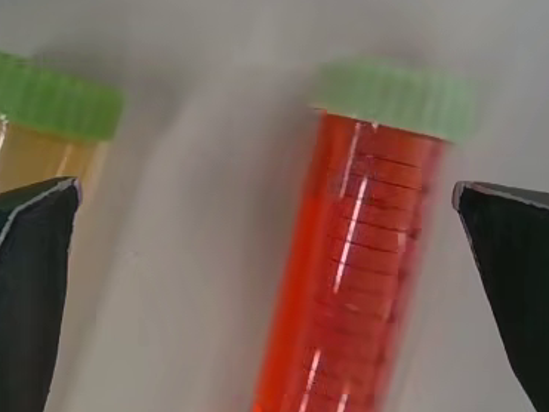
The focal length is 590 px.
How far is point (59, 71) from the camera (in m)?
0.144
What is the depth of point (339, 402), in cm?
12.7
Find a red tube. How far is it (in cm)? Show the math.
Position in the image: (349, 266)
Opposite edges: (286, 268), (407, 293)
Size in pixels = sqrt((407 - 286)^2 + (293 - 268)^2) = 124 px
Real size: about 2.8 cm
Depth = focal length * real size / size in pixels = 590 * 2.8 / 124 = 13.3 cm
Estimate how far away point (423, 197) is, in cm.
13.0
